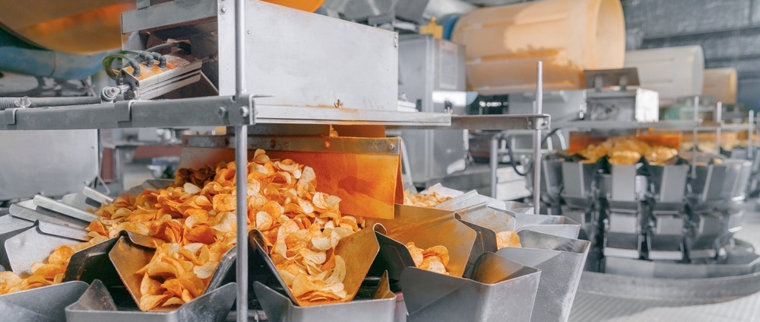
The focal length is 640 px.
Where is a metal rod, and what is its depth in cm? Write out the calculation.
Pixel: (537, 145)
Opposite edges: (536, 213), (539, 62)
Size in pixels = √((539 - 536)² + (213 - 62)²) = 151 px
Actual size ≈ 60.0 cm
Depth = focal length · actual size / size in pixels = 640 · 60.0 / 151 = 254.3 cm
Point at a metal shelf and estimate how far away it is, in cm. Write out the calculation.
Pixel: (652, 125)
Opposite edges: (555, 124), (749, 127)
Size in pixels = √((749 - 555)² + (127 - 124)²) = 194 px
Actual size ≈ 134.7 cm
Depth = focal length · actual size / size in pixels = 640 · 134.7 / 194 = 444.4 cm
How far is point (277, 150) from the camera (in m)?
2.36
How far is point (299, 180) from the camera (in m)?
2.20
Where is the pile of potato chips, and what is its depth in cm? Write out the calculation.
Pixel: (628, 151)
Opposite edges: (579, 151), (677, 152)
Size in pixels = √((677 - 579)² + (152 - 151)²) = 98 px
Actual size ≈ 68.6 cm
Depth = focal length · actual size / size in pixels = 640 · 68.6 / 98 = 448.0 cm
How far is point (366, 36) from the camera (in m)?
2.32
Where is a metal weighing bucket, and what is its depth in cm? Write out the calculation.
Pixel: (548, 224)
Opposite edges: (514, 219), (580, 229)
Size in pixels = √((580 - 514)² + (229 - 219)²) = 67 px
Actual size ≈ 23.9 cm
Depth = focal length · actual size / size in pixels = 640 · 23.9 / 67 = 228.3 cm
